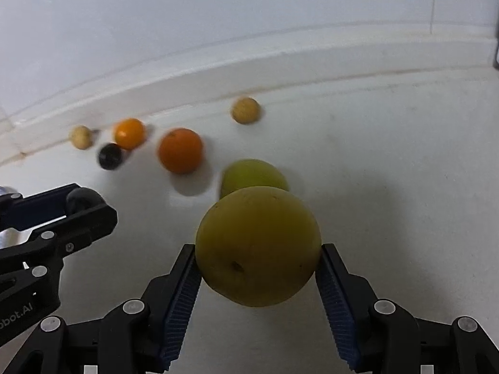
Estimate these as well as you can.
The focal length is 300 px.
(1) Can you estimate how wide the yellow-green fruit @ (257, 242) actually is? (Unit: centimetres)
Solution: 4.5cm
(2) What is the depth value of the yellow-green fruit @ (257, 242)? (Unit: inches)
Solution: 3.8in
